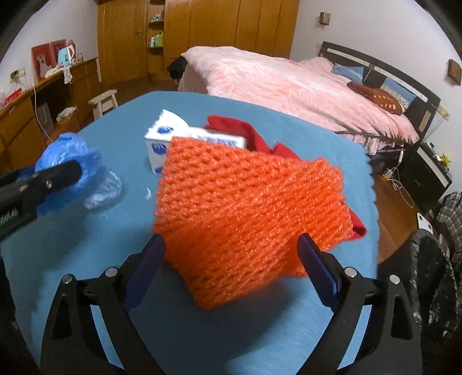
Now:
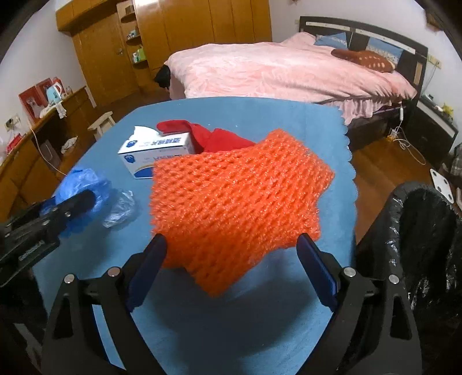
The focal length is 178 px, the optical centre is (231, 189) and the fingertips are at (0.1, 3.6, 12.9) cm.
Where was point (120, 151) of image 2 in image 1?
[148, 136]
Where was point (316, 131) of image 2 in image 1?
[347, 165]
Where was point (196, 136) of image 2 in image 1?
[257, 146]
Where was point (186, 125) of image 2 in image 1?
[245, 128]
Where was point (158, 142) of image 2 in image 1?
[206, 139]
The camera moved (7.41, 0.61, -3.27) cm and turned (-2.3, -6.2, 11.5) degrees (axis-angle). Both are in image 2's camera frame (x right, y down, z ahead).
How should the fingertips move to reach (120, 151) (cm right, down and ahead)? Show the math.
Match in image 1: (148, 136)
Lens distortion: too large to triangulate
Estimated depth: about 20.4 cm
Right of the camera: about -15.2 cm
Down from the camera: about -5.2 cm
Offset = (right, down, depth) - fingertips = (-15.2, -5.2, 20.4) - (0.1, 3.6, 12.9) = (-15.3, -8.8, 7.5) cm
Between the fingers? no
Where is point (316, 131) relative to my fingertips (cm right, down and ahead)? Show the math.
Match in image 1: (347, 165)
Lens distortion: too large to triangulate
Estimated depth: about 27.0 cm
Right of the camera: about 14.7 cm
Down from the camera: about -10.1 cm
Offset = (right, down, depth) - fingertips = (14.7, -10.1, 27.0) - (0.1, 3.6, 12.9) = (14.6, -13.7, 14.1) cm
Between the fingers? no
